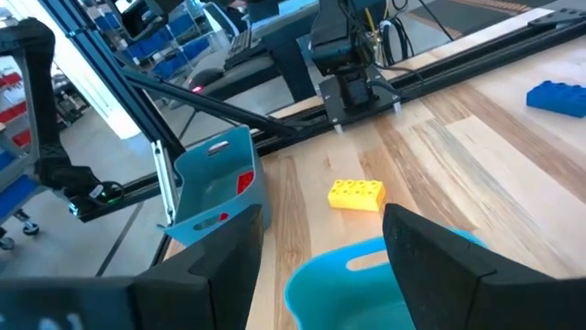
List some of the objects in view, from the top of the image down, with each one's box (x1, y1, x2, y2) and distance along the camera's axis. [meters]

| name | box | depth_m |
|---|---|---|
| black keyboard | [224, 30, 266, 70] | 1.004 |
| blue storage bin | [183, 38, 210, 60] | 5.744 |
| blue storage bin | [152, 54, 187, 80] | 5.708 |
| black computer mouse | [189, 68, 224, 90] | 0.913 |
| blue toy brick | [526, 81, 586, 118] | 0.356 |
| blue storage bin | [164, 126, 271, 246] | 0.544 |
| red toy brick | [237, 170, 254, 194] | 0.474 |
| yellow toy brick | [328, 180, 385, 211] | 0.350 |
| turquoise plastic bin | [285, 236, 415, 330] | 0.243 |

